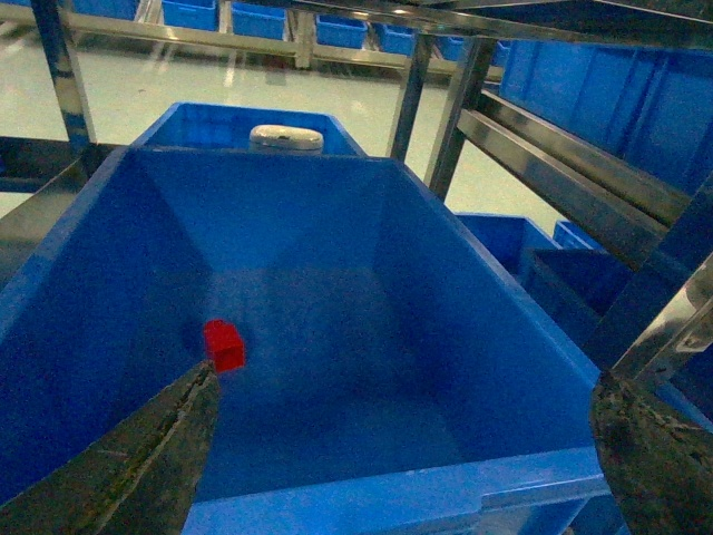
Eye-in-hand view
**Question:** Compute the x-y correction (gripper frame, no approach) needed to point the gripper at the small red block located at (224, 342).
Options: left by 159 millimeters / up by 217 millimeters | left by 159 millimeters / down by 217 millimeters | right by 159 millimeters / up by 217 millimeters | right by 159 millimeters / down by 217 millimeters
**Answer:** left by 159 millimeters / down by 217 millimeters

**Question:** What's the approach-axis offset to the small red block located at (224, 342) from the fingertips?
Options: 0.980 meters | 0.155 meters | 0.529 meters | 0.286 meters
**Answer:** 0.286 meters

